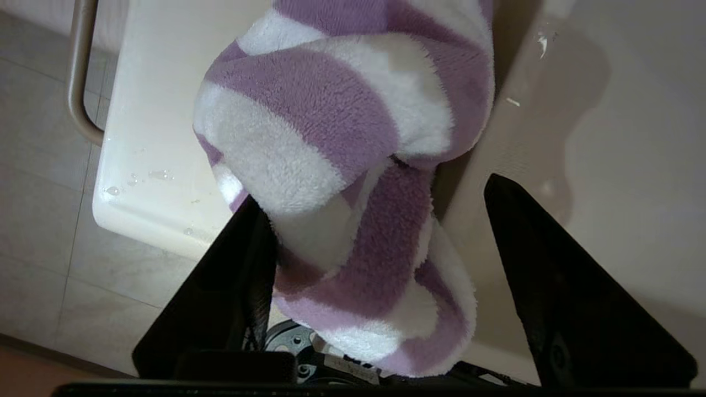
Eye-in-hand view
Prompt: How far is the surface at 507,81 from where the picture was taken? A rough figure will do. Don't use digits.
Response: Nineteen centimetres.

